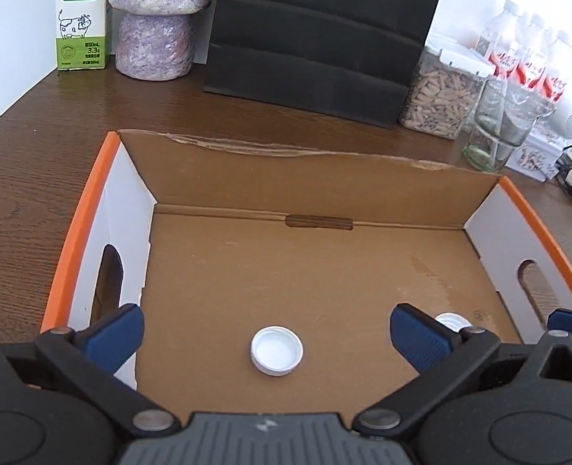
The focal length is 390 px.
(1) What's the camera depth reading for pixel <565, 105>? [mm] No need to be exact.
Solution: 514
(2) I'd like to know which is nearer the camera: pixel <286, 3> or pixel <540, 92>.
Solution: pixel <286, 3>
(3) How far is pixel <544, 49> to pixel <540, 92>? [mm] No need to be exact.
Solution: 73
